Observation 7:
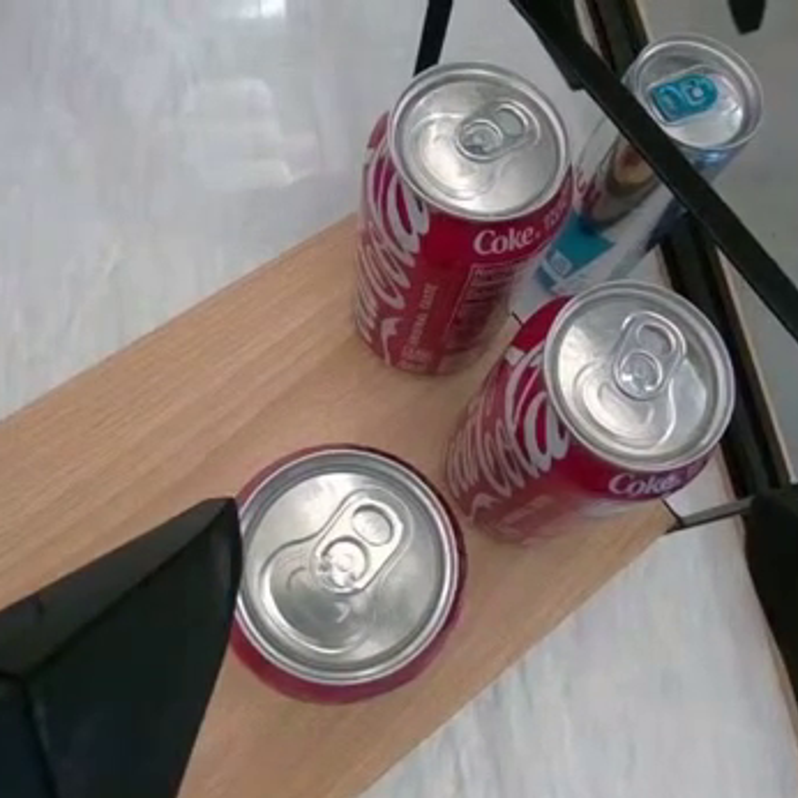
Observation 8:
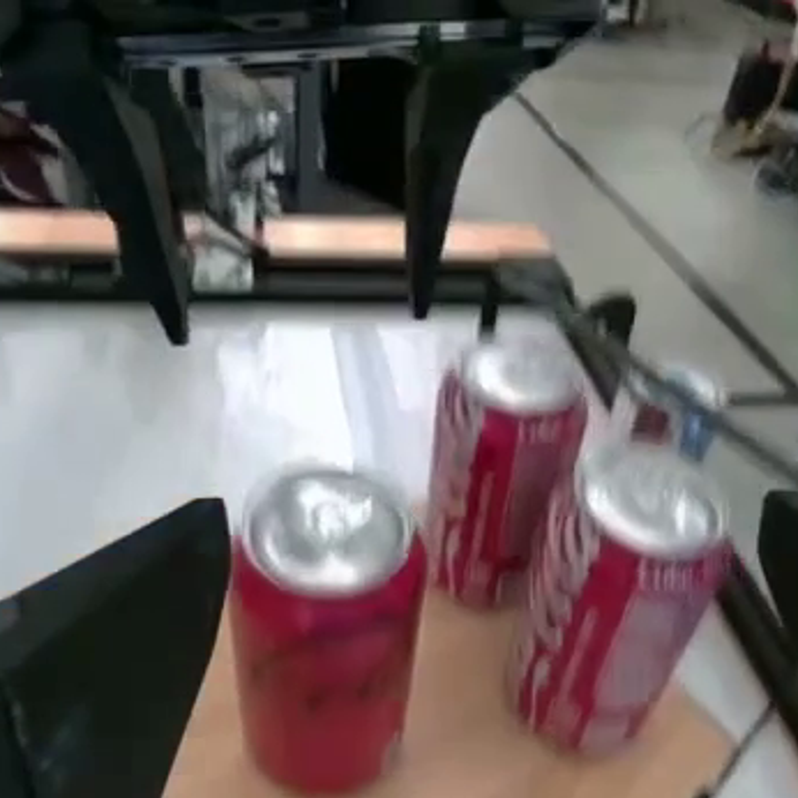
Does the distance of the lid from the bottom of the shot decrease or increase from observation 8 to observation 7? Increase.
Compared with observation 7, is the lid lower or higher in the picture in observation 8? Lower.
